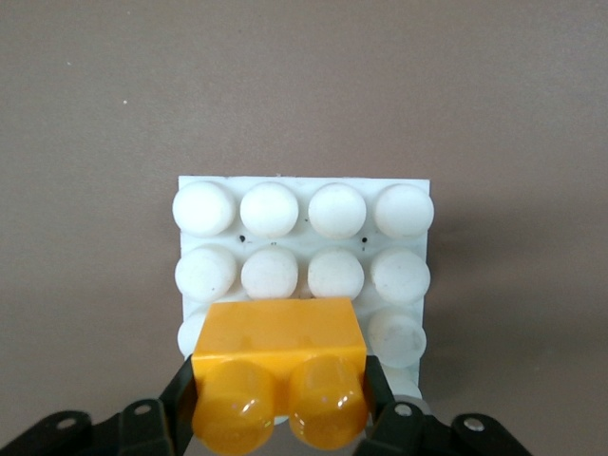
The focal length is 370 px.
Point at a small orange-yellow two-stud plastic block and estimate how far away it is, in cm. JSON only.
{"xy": [273, 358], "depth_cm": 13.0}
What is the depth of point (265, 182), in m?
0.174
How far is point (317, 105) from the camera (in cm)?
18.6
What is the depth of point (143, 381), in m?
0.206
